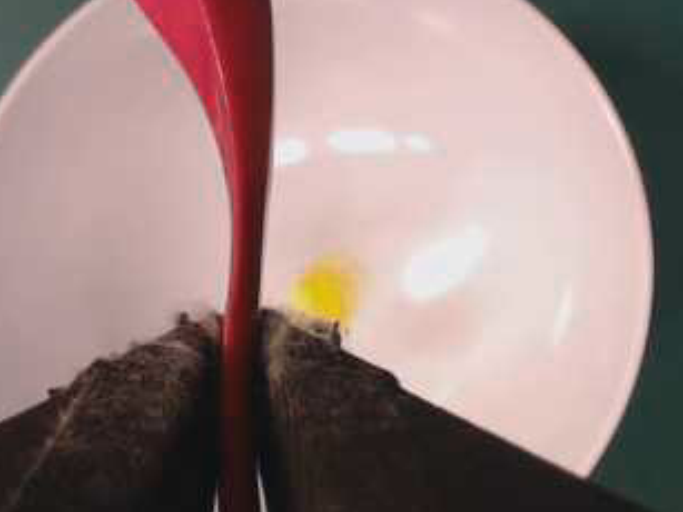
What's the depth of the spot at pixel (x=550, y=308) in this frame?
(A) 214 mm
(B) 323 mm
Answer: B
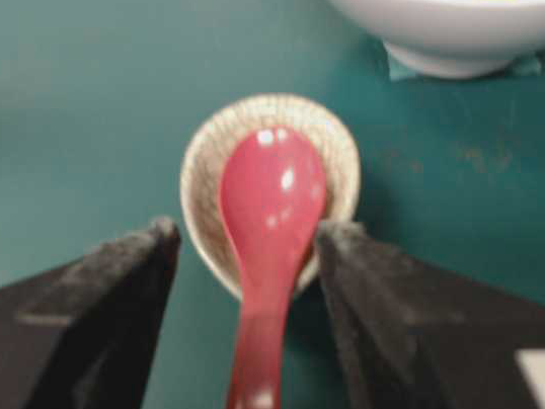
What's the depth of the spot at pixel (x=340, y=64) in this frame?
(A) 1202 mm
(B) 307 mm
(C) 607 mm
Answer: B
